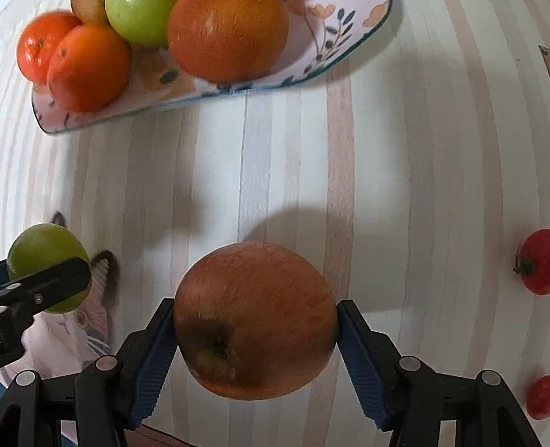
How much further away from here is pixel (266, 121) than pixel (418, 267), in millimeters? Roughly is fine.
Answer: Just about 21 mm.
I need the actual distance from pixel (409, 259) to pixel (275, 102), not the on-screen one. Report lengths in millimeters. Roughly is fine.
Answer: About 100 mm, straight-line.
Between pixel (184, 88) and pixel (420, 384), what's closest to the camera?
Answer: Closer: pixel (420, 384)
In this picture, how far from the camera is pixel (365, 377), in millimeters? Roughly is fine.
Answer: Depth: 77 mm.
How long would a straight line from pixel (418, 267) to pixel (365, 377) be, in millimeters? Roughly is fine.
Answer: It's about 63 mm.
